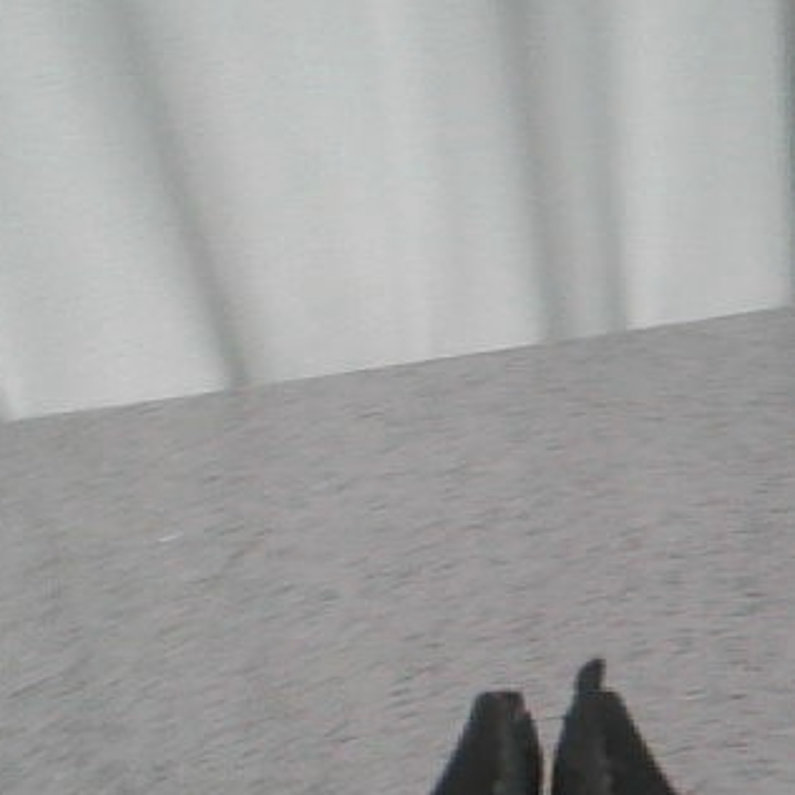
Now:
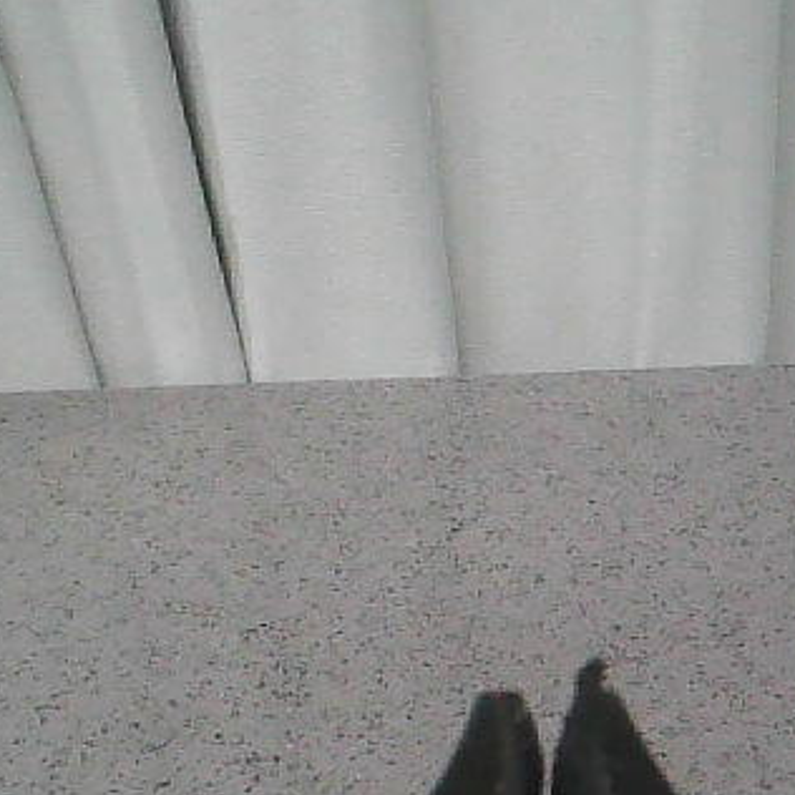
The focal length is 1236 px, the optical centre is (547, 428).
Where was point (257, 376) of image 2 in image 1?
[12, 413]
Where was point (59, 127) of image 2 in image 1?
out of view
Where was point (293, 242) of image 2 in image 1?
[27, 268]
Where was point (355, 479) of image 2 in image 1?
[127, 513]
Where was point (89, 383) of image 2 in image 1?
out of view
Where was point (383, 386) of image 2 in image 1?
[152, 408]
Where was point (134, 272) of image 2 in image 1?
out of view
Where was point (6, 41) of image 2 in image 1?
out of view
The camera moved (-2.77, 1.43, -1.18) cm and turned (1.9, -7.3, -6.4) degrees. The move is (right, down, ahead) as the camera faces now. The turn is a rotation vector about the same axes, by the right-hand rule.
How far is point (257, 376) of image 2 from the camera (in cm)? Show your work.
Match in image 1: (12, 413)
Lens distortion: small
With the camera's turn undone = (12, 413) rotated by (-1.9, 7.3, 6.4) degrees = (193, 405)
Parallax in x = 193 - 257 = -64 px
Pixels from centre = 193 - 547 = -354 px
Depth = (focal length * move right - pixels from centre * move ahead) / parallax = (1236 * (-2.77) - (-354) * (-1.18)) / (-64) = (-3423.72 - 417.72) / (-64) = -3841.44 / (-64) = 60.0 cm
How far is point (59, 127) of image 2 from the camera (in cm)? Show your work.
Match in image 1: out of view, so can't triangulate
Depth: about 54.8 cm
